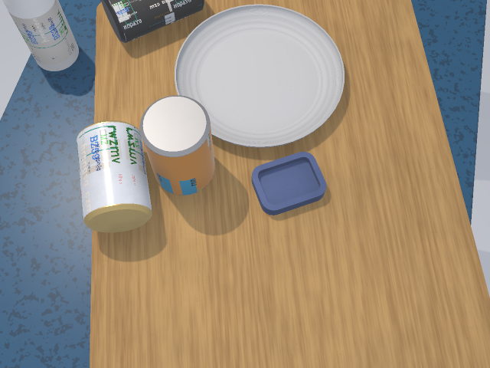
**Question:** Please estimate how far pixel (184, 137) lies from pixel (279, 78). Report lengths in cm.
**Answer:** 21.1

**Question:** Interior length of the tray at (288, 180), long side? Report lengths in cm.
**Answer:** 6.6

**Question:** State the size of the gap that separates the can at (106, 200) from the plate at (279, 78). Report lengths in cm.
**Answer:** 6.5

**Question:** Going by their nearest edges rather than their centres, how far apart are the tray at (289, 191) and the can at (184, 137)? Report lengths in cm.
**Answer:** 4.6

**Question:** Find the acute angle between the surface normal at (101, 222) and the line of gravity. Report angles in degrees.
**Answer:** 90

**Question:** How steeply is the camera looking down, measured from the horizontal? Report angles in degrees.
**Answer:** 66

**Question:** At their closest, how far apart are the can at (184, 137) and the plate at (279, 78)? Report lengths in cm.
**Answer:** 1.2

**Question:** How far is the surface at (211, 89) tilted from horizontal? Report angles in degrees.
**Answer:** 0

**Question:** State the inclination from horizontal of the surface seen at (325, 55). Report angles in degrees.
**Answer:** 24

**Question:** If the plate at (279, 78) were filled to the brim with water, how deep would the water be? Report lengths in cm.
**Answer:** 1.9

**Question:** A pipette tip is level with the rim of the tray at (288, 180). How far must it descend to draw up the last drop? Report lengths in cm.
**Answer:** 0.9

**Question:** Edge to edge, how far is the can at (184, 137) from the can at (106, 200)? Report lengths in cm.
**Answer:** 0.6

